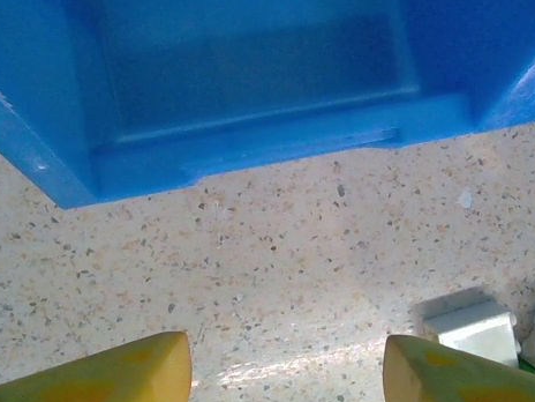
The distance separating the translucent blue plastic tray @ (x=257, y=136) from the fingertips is 76mm.
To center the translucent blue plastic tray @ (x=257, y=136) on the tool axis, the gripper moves 10mm left and 22mm up.
